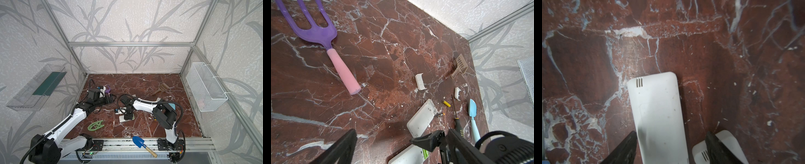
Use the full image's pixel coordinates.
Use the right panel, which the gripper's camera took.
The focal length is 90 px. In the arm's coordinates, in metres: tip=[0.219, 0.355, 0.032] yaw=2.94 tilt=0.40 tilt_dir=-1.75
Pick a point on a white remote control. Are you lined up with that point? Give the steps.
White remote control: pixel (658, 113)
Spot straight below the gripper: (669, 132)
Error right in the image ~ -0.011 m
Error up in the image ~ 0.020 m
Image right, in the arm's axes = (cos(yaw), sin(yaw)) = (cos(2.94), sin(2.94)) = (-0.980, 0.200)
Image up, in the arm's axes = (-sin(yaw), cos(yaw)) = (-0.200, -0.980)
Move = error right * image right + error up * image up = -0.011 * (-0.980, 0.200) + 0.020 * (-0.200, -0.980) = (0.007, -0.022) m
Goal = tip + move = (0.219, 0.355) + (0.007, -0.022) = (0.226, 0.333) m
Length of the move = sqrt(0.007**2 + (-0.022)**2) = 0.023 m
Lined up (within 0.02 m)? 0.023 >= 0.02, so no
